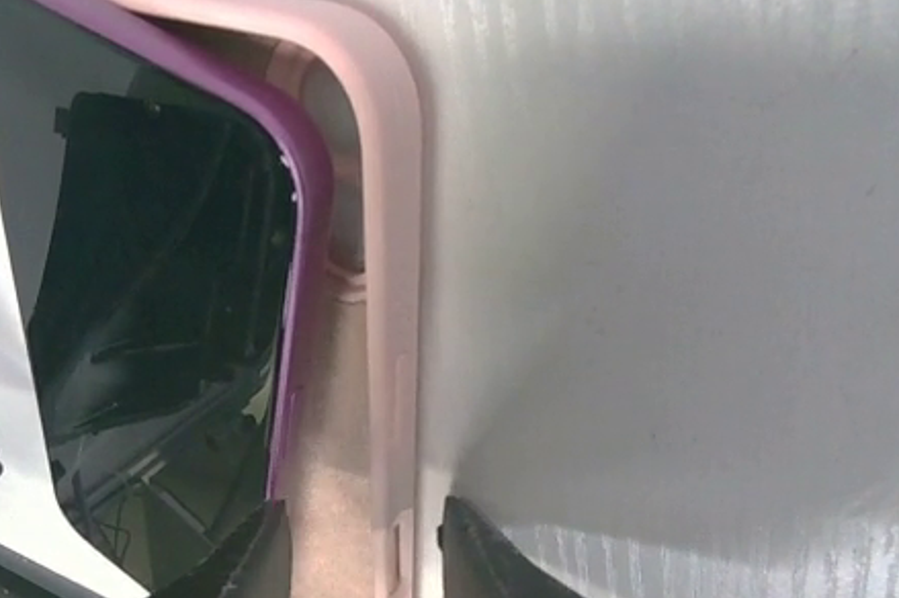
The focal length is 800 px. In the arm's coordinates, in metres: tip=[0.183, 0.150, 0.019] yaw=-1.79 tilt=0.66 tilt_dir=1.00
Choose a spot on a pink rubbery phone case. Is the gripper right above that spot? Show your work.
Pink rubbery phone case: pixel (314, 29)
Spot straight below the gripper: (376, 504)
Offset right in the picture ≈ -0.005 m
Offset up in the picture ≈ 0.084 m
Picture right, in the arm's axes = (cos(yaw), sin(yaw)) = (cos(-1.79), sin(-1.79)) = (-0.217, -0.976)
Picture up, in the arm's axes = (-sin(yaw), cos(yaw)) = (0.976, -0.217)
Move = offset right × picture right + offset up × picture up = -0.005 × (-0.217, -0.976) + 0.084 × (0.976, -0.217) = (0.083, -0.013) m
New position = tip + move = (0.183, 0.150) + (0.083, -0.013) = (0.266, 0.137) m
Distance to move = √(0.083² + (-0.013)²) = 0.084 m
Lined up (within 0.02 m)? 0.084 ≥ 0.02, so no
